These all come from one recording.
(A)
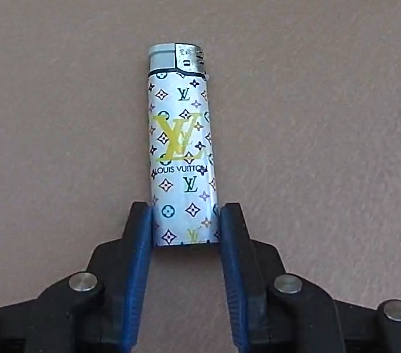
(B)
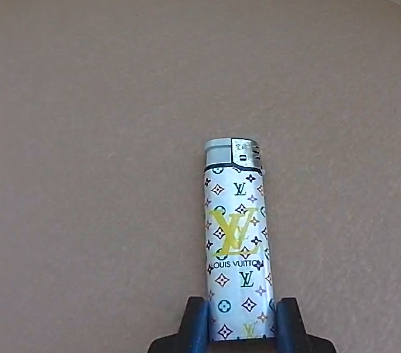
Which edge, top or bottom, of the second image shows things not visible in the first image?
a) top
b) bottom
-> a
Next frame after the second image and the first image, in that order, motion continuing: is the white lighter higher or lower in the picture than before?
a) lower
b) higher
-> b
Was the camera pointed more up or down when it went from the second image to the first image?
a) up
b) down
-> b
